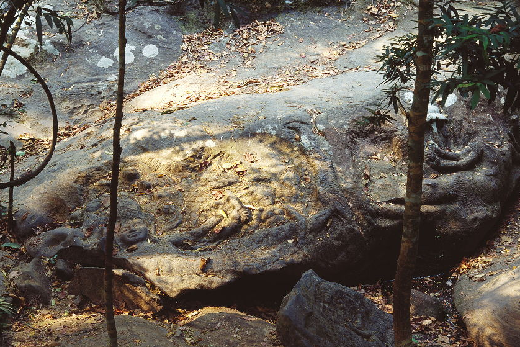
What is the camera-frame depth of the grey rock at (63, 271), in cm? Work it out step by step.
Edges: (63, 259), (63, 280)
Actual size across the view ≈ 21.3 cm
Apparent size = 280 − 259 = 21 px
Focal length ≈ 490 px
Distance from the camera = focal length × actual size ÷ apparent size = 490 × 21.3 ÷ 21 = 497.0 cm
